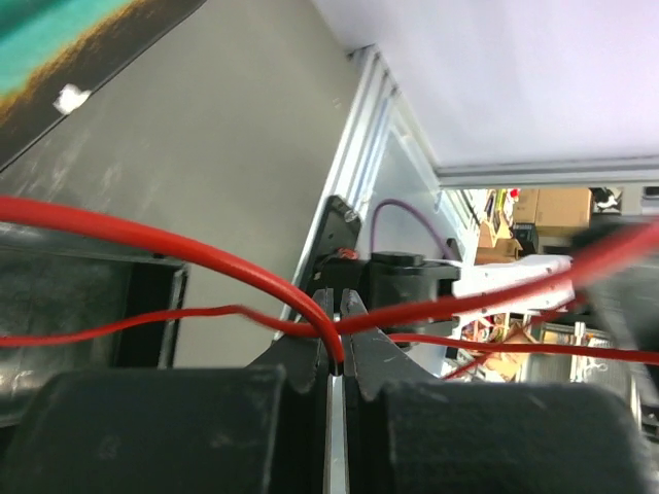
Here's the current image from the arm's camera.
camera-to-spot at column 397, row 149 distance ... 602 millimetres.
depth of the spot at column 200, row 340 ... 331 millimetres.
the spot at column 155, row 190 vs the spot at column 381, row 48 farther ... The spot at column 381, row 48.
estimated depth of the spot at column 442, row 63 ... 520 millimetres.
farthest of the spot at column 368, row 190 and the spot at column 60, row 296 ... The spot at column 368, row 190.
